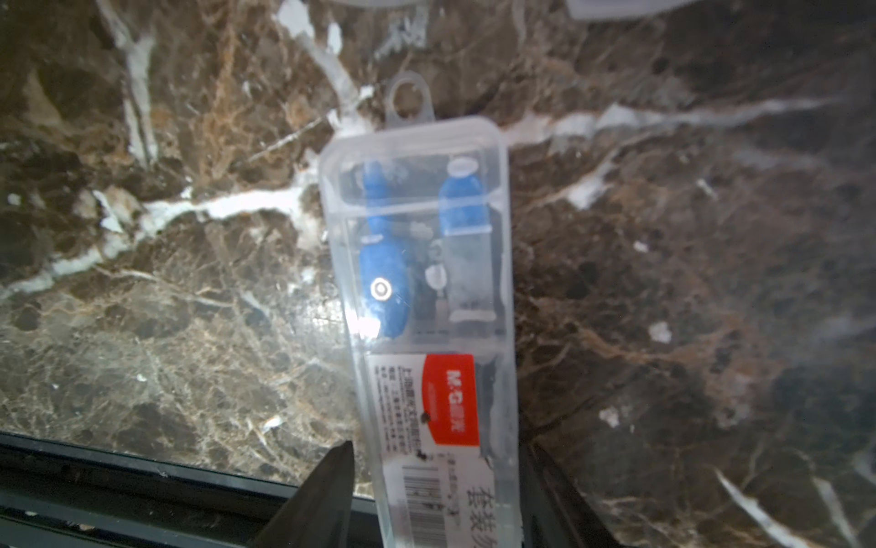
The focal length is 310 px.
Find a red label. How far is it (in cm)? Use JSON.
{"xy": [448, 370], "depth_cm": 8.2}
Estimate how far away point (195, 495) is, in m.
0.138
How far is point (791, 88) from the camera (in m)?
0.062
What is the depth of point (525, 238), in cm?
7.9
